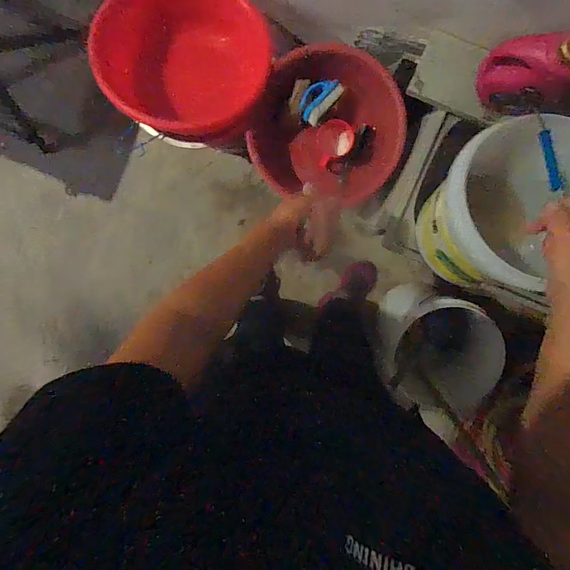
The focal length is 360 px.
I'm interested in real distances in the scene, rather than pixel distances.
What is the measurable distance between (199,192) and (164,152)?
184 mm

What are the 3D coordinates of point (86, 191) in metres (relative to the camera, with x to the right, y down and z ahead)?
(-0.792, -0.389, 1.436)

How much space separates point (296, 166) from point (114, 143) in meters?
0.981

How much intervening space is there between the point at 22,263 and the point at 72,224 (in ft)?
0.755

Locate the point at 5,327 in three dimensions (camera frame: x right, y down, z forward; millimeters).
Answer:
(-1049, 143, 1427)

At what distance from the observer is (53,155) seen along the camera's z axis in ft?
4.424

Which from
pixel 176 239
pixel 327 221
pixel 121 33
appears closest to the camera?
pixel 121 33

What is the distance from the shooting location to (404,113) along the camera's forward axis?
2.509 ft

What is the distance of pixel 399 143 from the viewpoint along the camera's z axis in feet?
2.610

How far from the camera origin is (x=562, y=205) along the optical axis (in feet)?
1.234

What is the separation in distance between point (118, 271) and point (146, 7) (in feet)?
3.156

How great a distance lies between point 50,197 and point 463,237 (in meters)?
1.482

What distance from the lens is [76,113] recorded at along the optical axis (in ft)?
4.574

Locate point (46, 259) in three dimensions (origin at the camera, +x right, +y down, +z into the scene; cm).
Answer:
(-92.2, -11.8, 143.2)

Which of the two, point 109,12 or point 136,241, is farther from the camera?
point 136,241

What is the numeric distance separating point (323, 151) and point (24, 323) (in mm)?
1325

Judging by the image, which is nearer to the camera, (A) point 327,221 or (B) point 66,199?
(A) point 327,221

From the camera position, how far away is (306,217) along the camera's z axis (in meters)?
0.971

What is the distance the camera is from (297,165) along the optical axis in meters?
0.914

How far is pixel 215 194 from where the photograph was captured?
129.2cm

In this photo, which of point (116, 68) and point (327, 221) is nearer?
point (116, 68)

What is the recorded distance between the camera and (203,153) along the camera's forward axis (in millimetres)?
1231

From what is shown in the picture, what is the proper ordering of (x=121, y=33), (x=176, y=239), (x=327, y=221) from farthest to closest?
(x=176, y=239) → (x=327, y=221) → (x=121, y=33)
